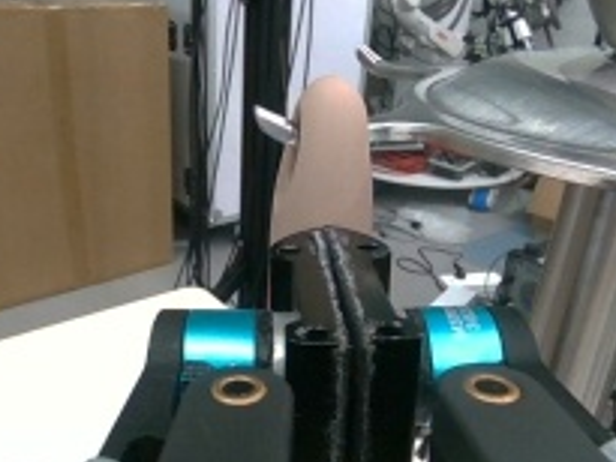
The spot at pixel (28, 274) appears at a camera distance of 2.0 m.
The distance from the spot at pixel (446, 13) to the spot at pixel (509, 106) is 3.0 m.
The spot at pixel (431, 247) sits 2.7 m from the camera.
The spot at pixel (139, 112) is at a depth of 2.1 m.
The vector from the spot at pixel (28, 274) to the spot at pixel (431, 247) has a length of 1.5 m.
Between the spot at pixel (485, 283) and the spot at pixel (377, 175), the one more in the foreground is the spot at pixel (485, 283).
